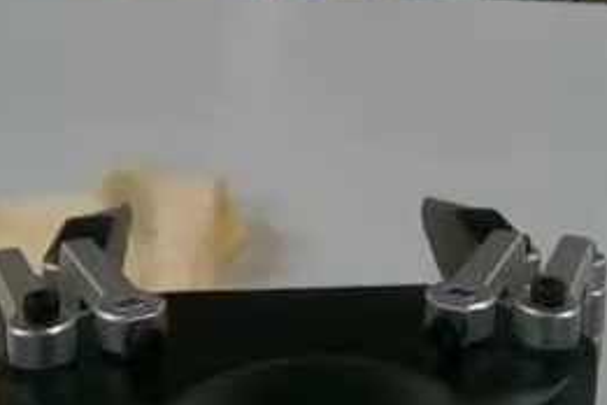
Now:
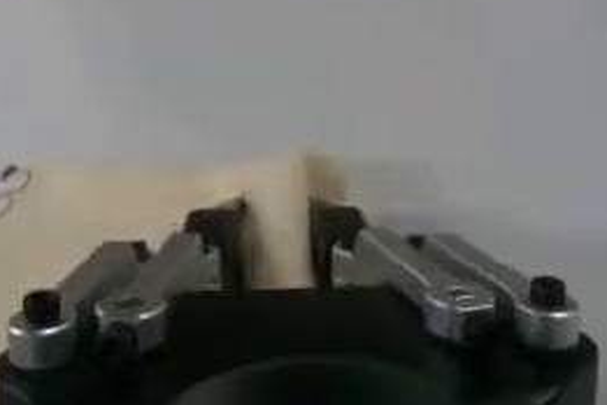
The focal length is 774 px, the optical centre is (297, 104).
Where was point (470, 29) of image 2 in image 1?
[10, 84]
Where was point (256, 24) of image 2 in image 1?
out of view
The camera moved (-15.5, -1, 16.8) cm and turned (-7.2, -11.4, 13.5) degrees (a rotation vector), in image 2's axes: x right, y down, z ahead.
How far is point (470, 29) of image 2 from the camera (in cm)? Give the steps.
Same point in image 1: (10, 84)
Lens distortion: small
Corrected for the turn = (10, 84) rotated by (7.2, 11.4, -13.5) degrees = (165, 37)
Disparity in x = 165 − 470 = -305 px
Pixels from centre = 165 − 297 = -132 px
Depth = (focal length × move right − pixels from centre × move ahead) ÷ disparity = (774 × (-15.5) − (-132) × 16.8) ÷ (-305) = (-11997 − (-2217.6)) ÷ (-305) = -9779.4 ÷ (-305) = 32.1 cm
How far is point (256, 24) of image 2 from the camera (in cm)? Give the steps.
Same point in image 1: out of view, so can't triangulate
Depth by eye ≈ 37.3 cm
